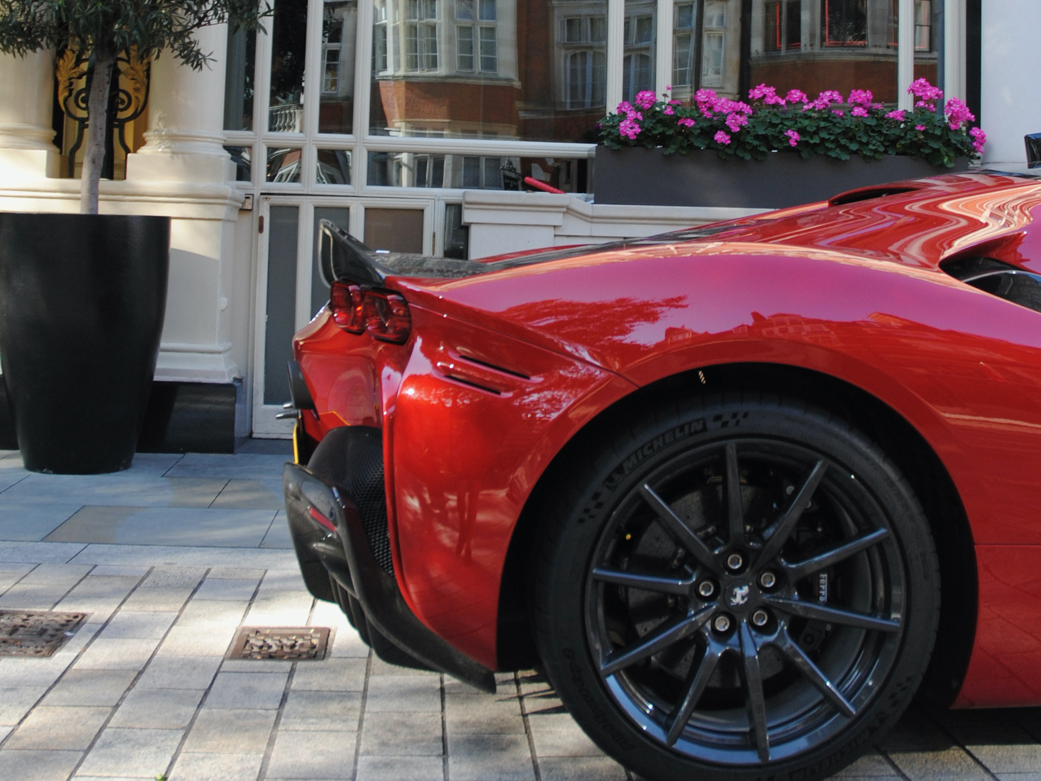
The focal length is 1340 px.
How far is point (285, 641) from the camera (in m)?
3.65
